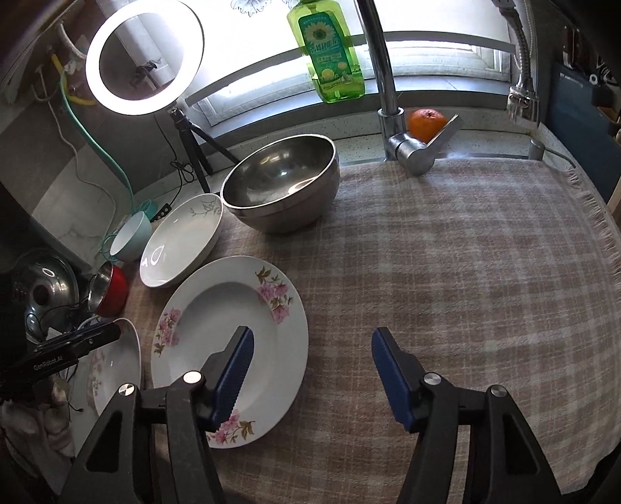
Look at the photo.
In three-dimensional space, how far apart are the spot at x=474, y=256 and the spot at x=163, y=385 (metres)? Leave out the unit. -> 0.357
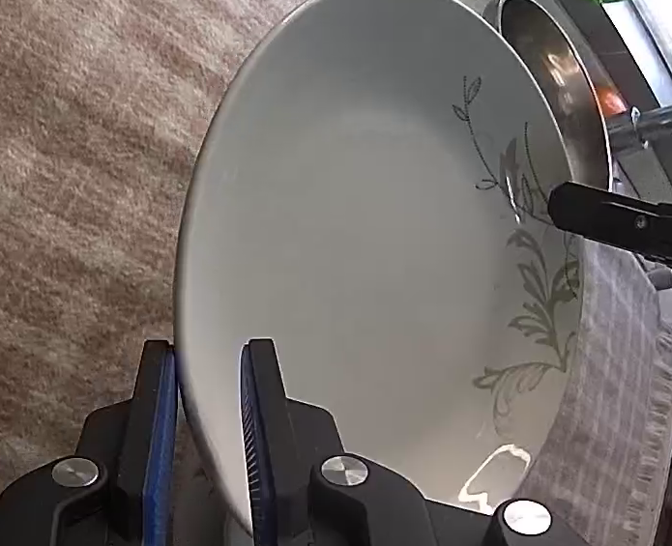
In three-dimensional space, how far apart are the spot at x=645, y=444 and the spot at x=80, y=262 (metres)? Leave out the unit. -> 0.617
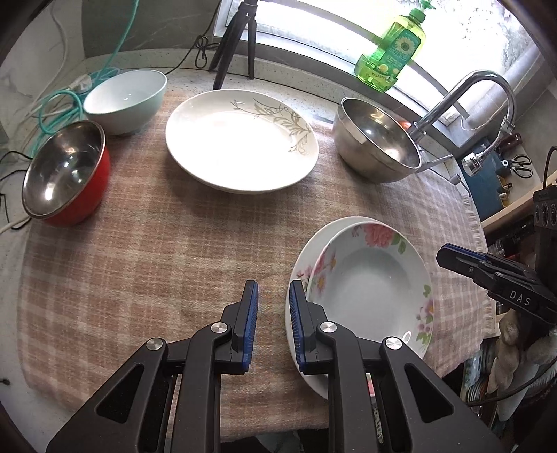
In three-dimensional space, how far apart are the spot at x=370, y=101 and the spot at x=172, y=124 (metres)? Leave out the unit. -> 0.455
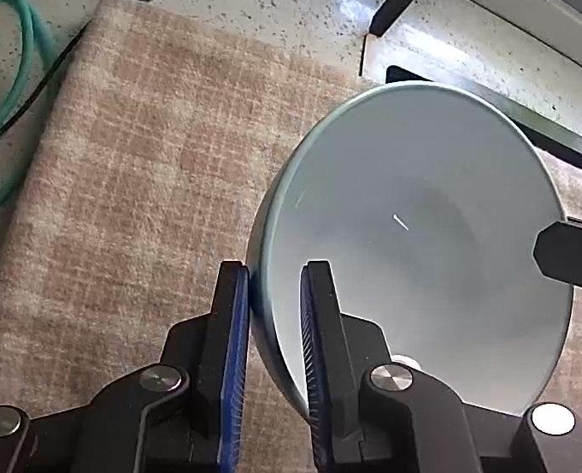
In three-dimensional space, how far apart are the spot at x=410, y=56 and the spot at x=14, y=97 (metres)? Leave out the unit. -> 0.286
